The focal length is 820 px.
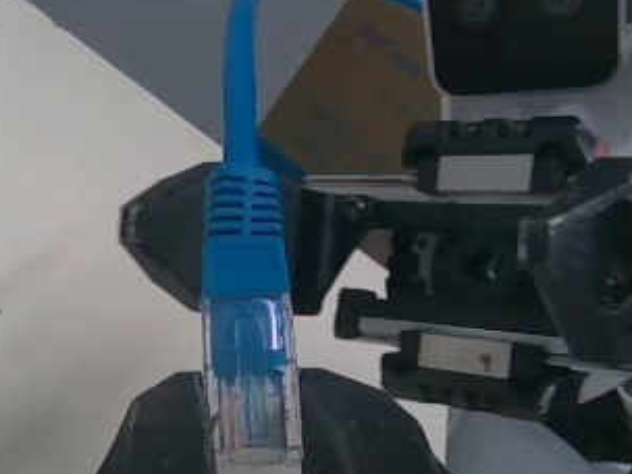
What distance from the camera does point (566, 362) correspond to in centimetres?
18.3

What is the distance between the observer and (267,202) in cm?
11.4

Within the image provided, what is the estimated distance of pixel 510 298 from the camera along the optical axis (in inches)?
7.20

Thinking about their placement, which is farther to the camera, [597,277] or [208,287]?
[597,277]

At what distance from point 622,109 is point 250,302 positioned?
0.392 feet

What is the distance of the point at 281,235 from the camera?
0.111 m

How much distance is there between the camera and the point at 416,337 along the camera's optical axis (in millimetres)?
187

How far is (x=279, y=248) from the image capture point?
10.9 centimetres

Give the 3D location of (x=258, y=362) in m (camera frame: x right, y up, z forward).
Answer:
(-0.007, -0.015, 0.095)

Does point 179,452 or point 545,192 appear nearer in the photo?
point 179,452

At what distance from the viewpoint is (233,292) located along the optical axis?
102mm

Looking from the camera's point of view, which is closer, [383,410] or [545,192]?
[383,410]

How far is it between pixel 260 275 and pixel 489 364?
0.091 meters

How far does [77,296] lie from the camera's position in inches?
12.67

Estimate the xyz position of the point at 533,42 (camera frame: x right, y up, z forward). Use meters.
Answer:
(0.046, 0.041, 0.190)

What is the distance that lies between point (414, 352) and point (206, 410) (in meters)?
0.108
